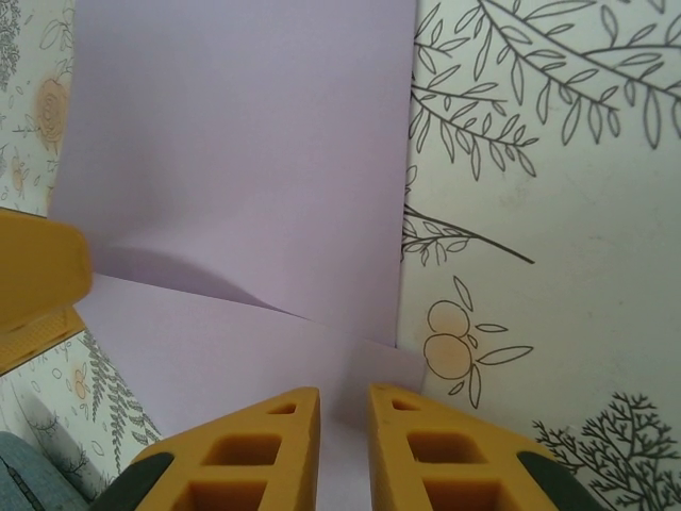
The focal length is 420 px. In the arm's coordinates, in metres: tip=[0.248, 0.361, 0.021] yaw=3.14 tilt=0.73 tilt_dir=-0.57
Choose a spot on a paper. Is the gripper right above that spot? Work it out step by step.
Paper: pixel (197, 357)
Where the gripper would land: (356, 399)
Error right in the picture ≈ -0.056 m
Error up in the picture ≈ 0.000 m
Picture right, in the arm's axes = (cos(yaw), sin(yaw)) = (cos(3.14), sin(3.14)) = (-1.000, 0.002)
Picture up, in the arm's axes = (-sin(yaw), cos(yaw)) = (-0.002, -1.000)
Move = error right * picture right + error up * picture up = -0.056 * (-1.000, 0.002) + 0.000 * (-0.002, -1.000) = (0.056, 0.000) m
Goal = tip + move = (0.248, 0.361) + (0.056, 0.000) = (0.304, 0.361) m
Length of the move = sqrt(0.056^2 + 0.000^2) = 0.056 m
Lined up (within 0.02 m)? 0.056 >= 0.02, so no
